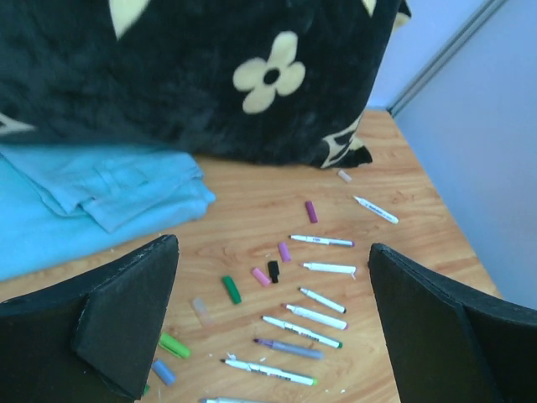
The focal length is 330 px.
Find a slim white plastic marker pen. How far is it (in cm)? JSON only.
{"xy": [325, 319], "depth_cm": 49.2}
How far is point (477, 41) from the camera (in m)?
0.764
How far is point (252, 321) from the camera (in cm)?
45.3
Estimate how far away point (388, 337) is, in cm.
12.0
